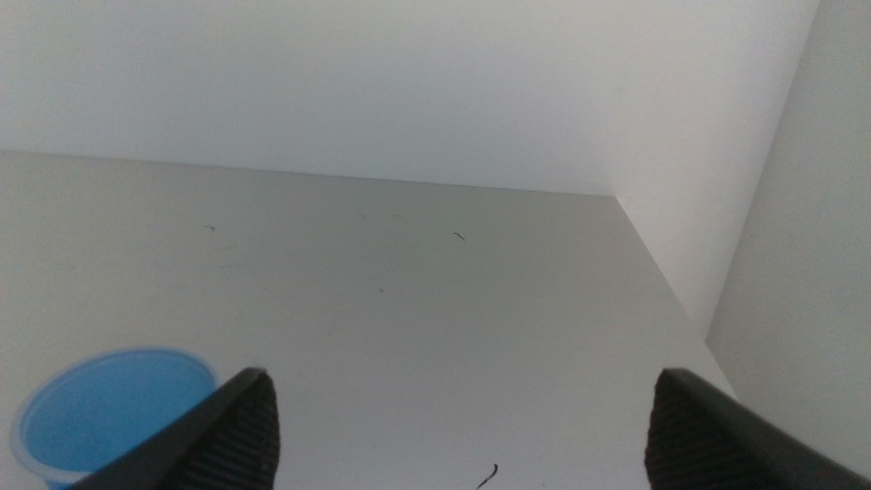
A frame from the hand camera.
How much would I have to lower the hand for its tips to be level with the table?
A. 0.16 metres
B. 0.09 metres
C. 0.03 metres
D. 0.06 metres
A
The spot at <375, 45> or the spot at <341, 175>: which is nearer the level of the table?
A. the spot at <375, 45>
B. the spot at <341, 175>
B
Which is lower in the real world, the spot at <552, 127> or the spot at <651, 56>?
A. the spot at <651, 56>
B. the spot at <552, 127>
B
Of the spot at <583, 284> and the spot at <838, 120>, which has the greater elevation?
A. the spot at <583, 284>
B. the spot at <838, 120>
B
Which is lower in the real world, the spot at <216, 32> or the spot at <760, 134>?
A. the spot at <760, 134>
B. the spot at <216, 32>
A
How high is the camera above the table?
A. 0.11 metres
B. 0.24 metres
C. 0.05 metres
B
